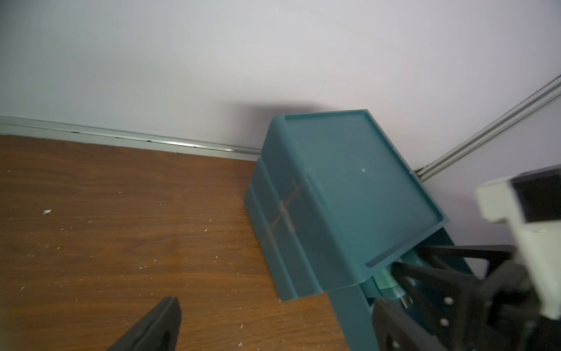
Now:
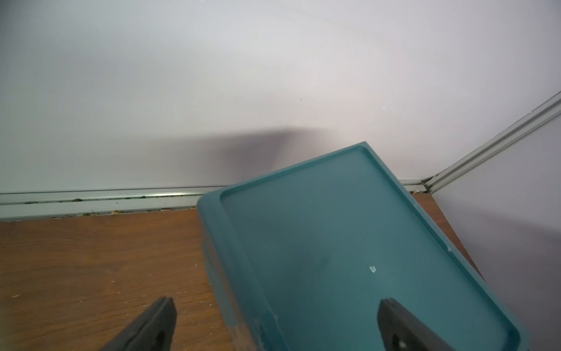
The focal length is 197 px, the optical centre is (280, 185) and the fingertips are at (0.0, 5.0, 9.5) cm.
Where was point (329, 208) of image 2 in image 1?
[341, 139]
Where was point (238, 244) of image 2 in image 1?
[294, 139]
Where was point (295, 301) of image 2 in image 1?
[320, 170]
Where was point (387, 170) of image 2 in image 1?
[379, 128]
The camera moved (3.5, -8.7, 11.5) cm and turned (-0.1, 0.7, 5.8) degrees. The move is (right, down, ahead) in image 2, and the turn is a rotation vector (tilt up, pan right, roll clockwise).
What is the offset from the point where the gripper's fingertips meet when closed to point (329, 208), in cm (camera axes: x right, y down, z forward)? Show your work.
Match in image 1: (341, 139)
Lens distortion: small, but non-square pixels can throw off triangulation
Depth by eye ~ 16.3 cm
Right of the camera = (x - centre x) * depth / focal length = (329 - 280) * 16.3 / 197 = 4.1 cm
Down from the camera = (y - centre y) * depth / focal length = (208 - 185) * 16.3 / 197 = 1.9 cm
Offset = (right, down, depth) - fingertips = (4.1, 1.9, 16.3) - (0.0, 5.0, 9.5) = (4.1, -3.1, 6.8) cm
Is that point where the fingertips would close? no
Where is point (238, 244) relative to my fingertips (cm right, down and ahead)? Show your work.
Match in image 1: (294, 139)
Lens distortion: small, but non-square pixels can throw off triangulation
Depth by eye ~ 12.2 cm
Right of the camera ~ -2.6 cm
Down from the camera ~ 3.4 cm
Offset = (right, down, depth) - fingertips = (-2.6, 3.4, 12.2) - (0.0, 5.0, 9.5) = (-2.6, -1.6, 2.7) cm
Is that point where the fingertips would close? no
